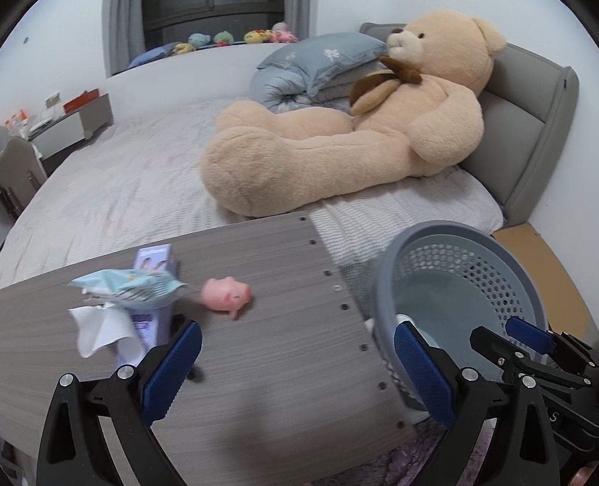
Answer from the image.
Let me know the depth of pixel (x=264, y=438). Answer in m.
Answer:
Approximately 0.148 metres
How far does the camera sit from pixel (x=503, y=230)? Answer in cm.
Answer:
Approximately 58.9 centimetres
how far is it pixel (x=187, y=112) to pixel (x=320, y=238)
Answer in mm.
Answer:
Approximately 1335 millimetres
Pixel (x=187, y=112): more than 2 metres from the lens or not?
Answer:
No
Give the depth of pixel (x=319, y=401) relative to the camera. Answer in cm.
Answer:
Approximately 17.4 centimetres
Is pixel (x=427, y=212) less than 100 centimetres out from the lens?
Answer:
Yes
